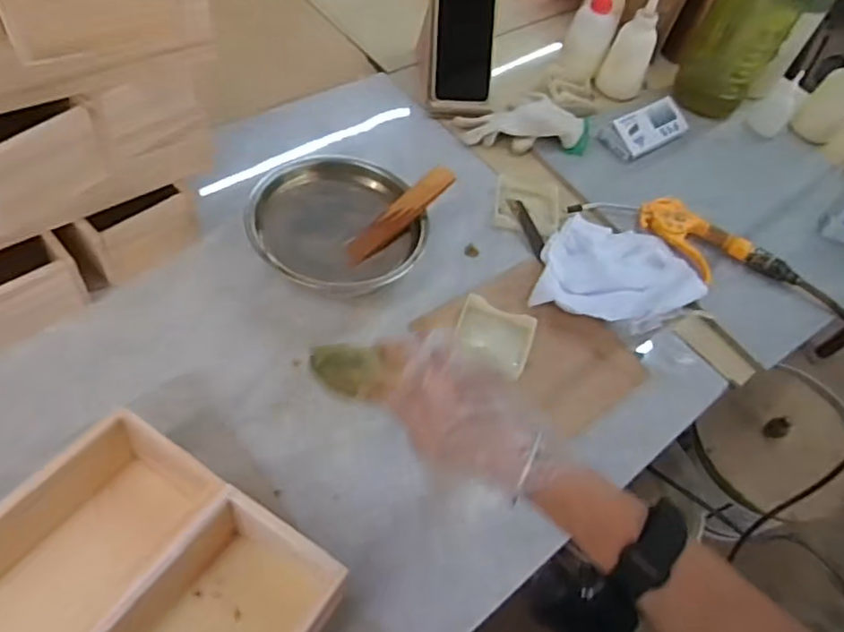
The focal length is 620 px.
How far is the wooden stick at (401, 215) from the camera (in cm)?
62.1
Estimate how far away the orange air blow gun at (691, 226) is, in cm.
71.9
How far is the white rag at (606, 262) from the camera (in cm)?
67.0
